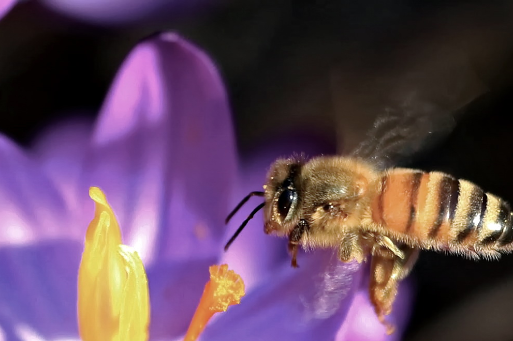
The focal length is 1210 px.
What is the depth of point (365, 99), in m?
0.061
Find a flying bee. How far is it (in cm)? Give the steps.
Location: (379, 189)
Endpoints: (349, 261), (449, 45)
Apparent size = √((449 - 349)² + (261 - 45)²) = 238 px
Real size ≈ 1.1 cm
Distance = focal length · real size / apparent size = 1210 · 1.1 / 238 = 5.6 cm
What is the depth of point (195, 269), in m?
0.067
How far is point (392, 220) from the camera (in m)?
0.058
